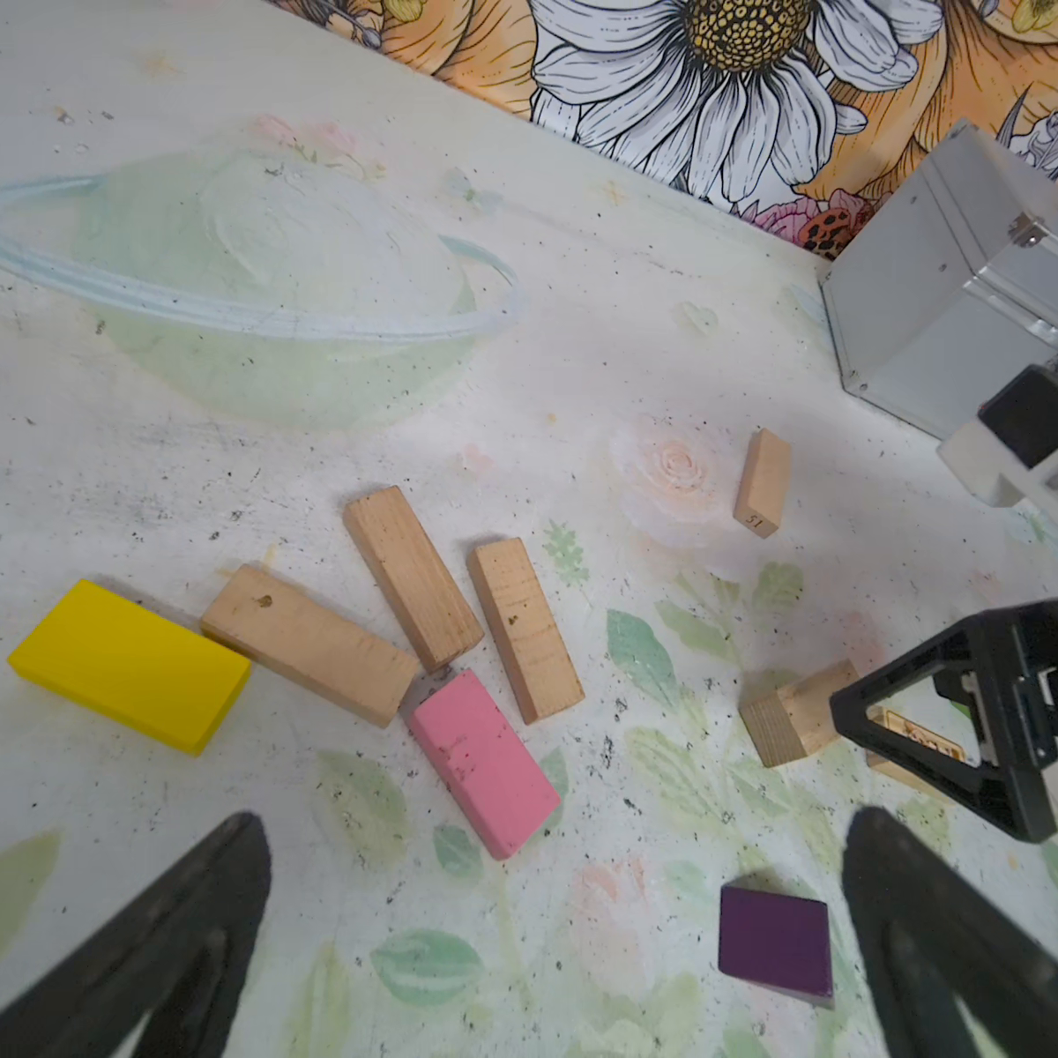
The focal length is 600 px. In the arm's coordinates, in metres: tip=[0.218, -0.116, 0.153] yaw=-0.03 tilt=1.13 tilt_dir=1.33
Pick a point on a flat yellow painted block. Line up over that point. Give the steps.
Flat yellow painted block: pixel (129, 664)
Going straight down, the gripper lands at: (378, 912)
Offset right in the picture ≈ -0.093 m
Offset up in the picture ≈ 0.062 m
Picture right, in the arm's axes = (cos(yaw), sin(yaw)) = (cos(-0.03), sin(-0.03)) = (1.000, -0.030)
Picture up, in the arm's axes = (-sin(yaw), cos(yaw)) = (0.030, 1.000)
Move = offset right · picture right + offset up · picture up = -0.093 · (1.000, -0.030) + 0.062 · (0.030, 1.000) = (-0.091, 0.065) m
Target = tip + move = (0.218, -0.116) + (-0.091, 0.065) = (0.127, -0.051) m
Distance to move = √((-0.091)² + 0.065²) = 0.112 m
Lined up already (within 0.02 m)? 0.112 ≥ 0.02, so no
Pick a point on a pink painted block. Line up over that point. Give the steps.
Pink painted block: pixel (481, 761)
Going straight down, the gripper lands at: (378, 912)
Offset right in the picture ≈ 0.028 m
Offset up in the picture ≈ 0.045 m
Picture right, in the arm's axes = (cos(yaw), sin(yaw)) = (cos(-0.03), sin(-0.03)) = (1.000, -0.030)
Picture up, in the arm's axes = (-sin(yaw), cos(yaw)) = (0.030, 1.000)
Move = offset right · picture right + offset up · picture up = 0.028 · (1.000, -0.030) + 0.045 · (0.030, 1.000) = (0.029, 0.044) m
Target = tip + move = (0.218, -0.116) + (0.029, 0.044) = (0.247, -0.072) m
Distance to move = √(0.029² + 0.044²) = 0.053 m
Lined up already (within 0.02 m)? 0.053 ≥ 0.02, so no
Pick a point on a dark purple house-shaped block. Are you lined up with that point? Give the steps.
Dark purple house-shaped block: pixel (774, 944)
Going straight down, the gripper lands at: (378, 912)
Offset right in the picture ≈ 0.152 m
Offset up in the picture ≈ -0.008 m
Picture right, in the arm's axes = (cos(yaw), sin(yaw)) = (cos(-0.03), sin(-0.03)) = (1.000, -0.030)
Picture up, in the arm's axes = (-sin(yaw), cos(yaw)) = (0.030, 1.000)
Move = offset right · picture right + offset up · picture up = 0.152 · (1.000, -0.030) + (-0.008) · (0.030, 1.000) = (0.152, -0.013) m
Target = tip + move = (0.218, -0.116) + (0.152, -0.013) = (0.370, -0.129) m
Distance to move = √(0.152² + (-0.013)²) = 0.153 m
Lined up (within 0.02 m)? 0.153 ≥ 0.02, so no
